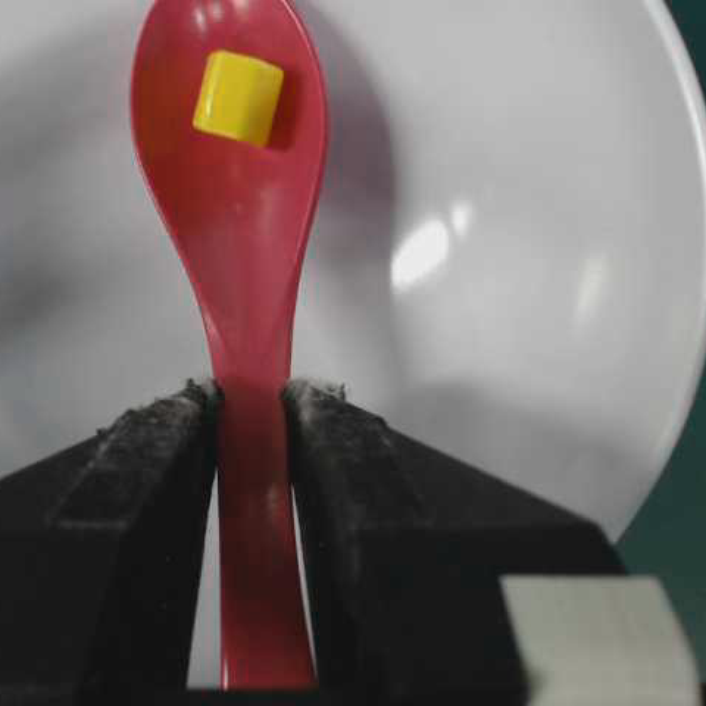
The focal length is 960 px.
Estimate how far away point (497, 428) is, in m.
0.18
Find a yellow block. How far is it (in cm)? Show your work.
Location: (240, 87)
Endpoints: (202, 88), (275, 106)
Size in pixels = √((275 - 202)² + (106 - 88)²) = 75 px
True size ≈ 1.3 cm
Distance from the camera = focal length × true size / size in pixels = 960 × 1.3 / 75 = 16.6 cm
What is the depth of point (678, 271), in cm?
14.0
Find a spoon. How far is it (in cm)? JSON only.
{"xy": [237, 202], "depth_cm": 17.3}
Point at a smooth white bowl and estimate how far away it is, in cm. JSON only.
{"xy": [512, 271], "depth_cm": 18.3}
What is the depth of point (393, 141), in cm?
19.5
